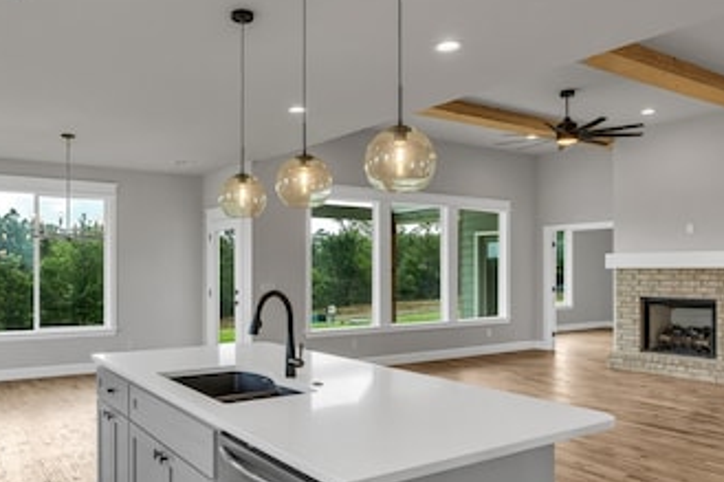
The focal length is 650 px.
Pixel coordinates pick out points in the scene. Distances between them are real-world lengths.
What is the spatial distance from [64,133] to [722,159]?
7.10 m

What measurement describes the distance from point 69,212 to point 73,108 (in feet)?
9.60

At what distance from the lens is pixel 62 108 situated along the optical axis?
513 cm

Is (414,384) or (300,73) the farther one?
(300,73)

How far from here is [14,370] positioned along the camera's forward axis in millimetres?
7161

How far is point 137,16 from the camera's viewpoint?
3.37m

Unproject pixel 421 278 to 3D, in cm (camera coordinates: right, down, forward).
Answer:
(81, 56, 957)

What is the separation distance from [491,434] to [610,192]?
864 centimetres

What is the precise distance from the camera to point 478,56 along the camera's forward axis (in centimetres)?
424

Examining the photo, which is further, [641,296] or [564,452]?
[641,296]

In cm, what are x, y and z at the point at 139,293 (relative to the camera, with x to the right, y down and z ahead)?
(-289, 69, 812)

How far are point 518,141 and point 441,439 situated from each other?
26.8ft

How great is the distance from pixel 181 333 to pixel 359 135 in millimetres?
3567

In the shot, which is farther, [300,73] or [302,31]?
[300,73]

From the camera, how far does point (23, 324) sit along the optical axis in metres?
7.34

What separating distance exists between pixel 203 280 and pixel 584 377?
4.92 metres

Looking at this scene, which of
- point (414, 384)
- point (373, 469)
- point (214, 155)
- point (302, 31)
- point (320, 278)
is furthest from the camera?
point (320, 278)

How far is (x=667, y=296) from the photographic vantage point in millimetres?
8298

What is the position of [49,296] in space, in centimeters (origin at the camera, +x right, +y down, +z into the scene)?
(-384, 68, 756)

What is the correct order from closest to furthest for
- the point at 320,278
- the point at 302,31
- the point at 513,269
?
1. the point at 302,31
2. the point at 320,278
3. the point at 513,269

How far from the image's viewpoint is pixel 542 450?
6.55 feet

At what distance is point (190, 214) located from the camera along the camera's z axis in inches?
339

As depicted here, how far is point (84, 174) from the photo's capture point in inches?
306
